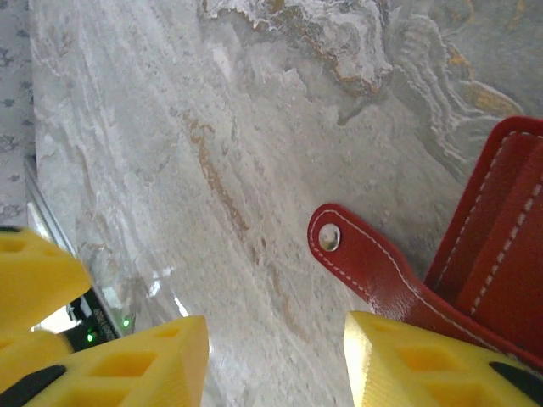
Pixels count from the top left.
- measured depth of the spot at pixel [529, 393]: 5.4 cm
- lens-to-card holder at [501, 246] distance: 7.0 cm
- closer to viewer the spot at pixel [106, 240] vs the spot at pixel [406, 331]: the spot at pixel [406, 331]
